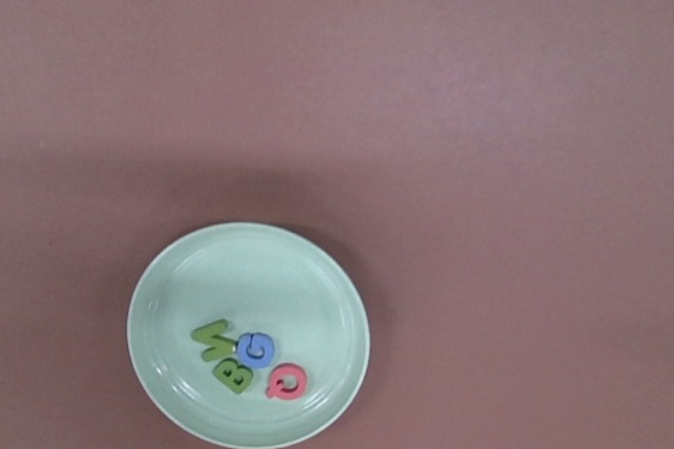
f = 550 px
The real width of the plate is roughly 196 mm.
From the lens, the plate is about 454 mm away.
